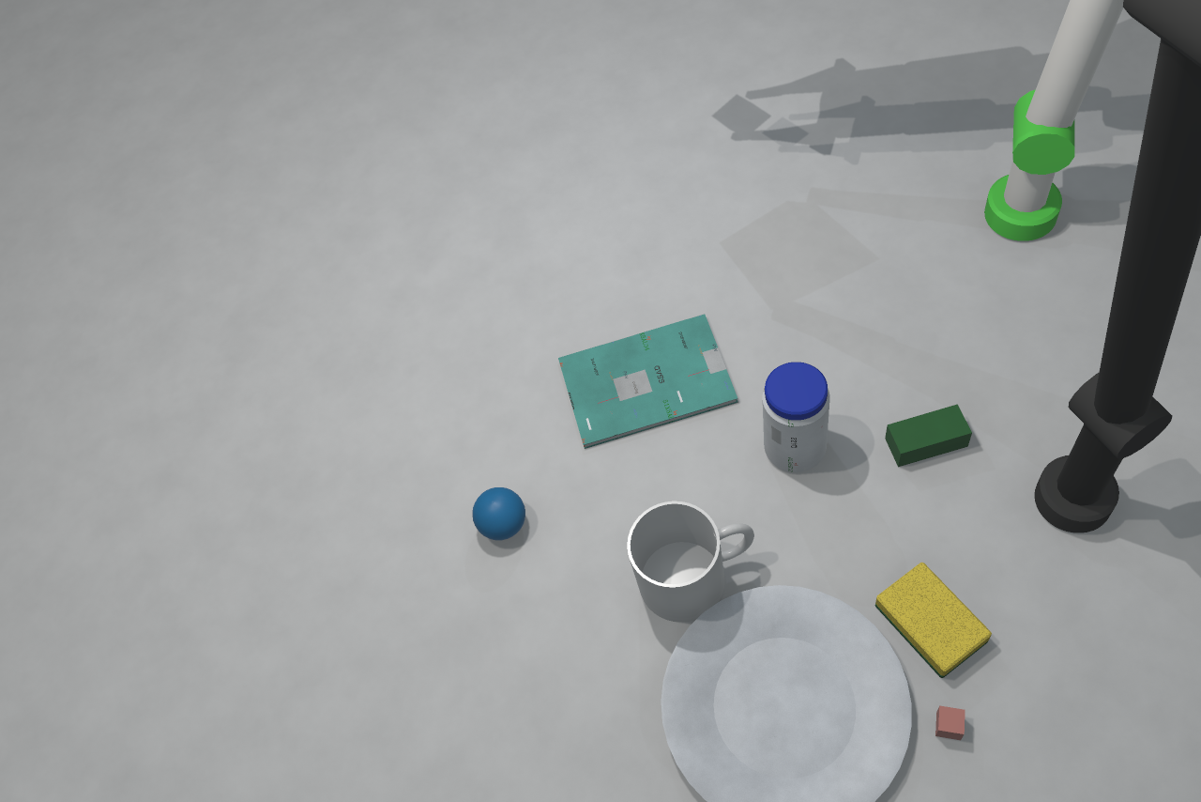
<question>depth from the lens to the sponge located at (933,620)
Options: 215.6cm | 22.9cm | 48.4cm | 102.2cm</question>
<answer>102.2cm</answer>
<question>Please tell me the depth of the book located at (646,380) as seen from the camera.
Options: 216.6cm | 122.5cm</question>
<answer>122.5cm</answer>
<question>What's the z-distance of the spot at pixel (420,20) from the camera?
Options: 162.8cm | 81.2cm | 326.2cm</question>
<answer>162.8cm</answer>
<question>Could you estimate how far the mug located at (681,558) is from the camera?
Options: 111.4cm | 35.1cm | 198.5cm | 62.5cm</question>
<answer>111.4cm</answer>
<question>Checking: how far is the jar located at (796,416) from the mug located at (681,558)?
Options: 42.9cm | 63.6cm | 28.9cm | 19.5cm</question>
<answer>19.5cm</answer>
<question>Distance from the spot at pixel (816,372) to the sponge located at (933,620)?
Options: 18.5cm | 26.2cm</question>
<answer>26.2cm</answer>
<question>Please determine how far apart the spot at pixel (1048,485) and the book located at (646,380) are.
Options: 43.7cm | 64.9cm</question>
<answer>43.7cm</answer>
